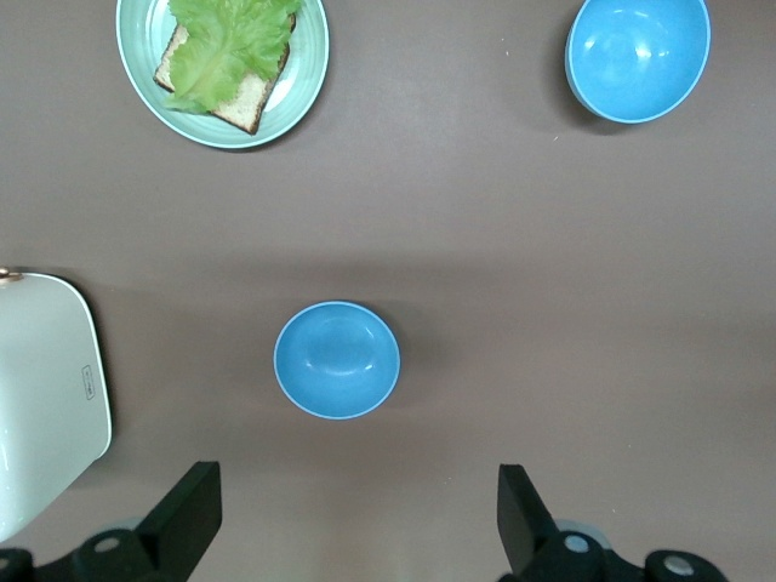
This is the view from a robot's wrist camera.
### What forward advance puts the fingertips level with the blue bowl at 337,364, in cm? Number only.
37.5

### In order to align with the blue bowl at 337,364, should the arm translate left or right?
left

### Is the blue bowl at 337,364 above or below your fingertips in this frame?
above

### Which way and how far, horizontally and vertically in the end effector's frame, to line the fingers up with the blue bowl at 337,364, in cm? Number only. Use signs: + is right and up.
-5.3, -4.9

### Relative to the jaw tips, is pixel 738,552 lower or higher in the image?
lower

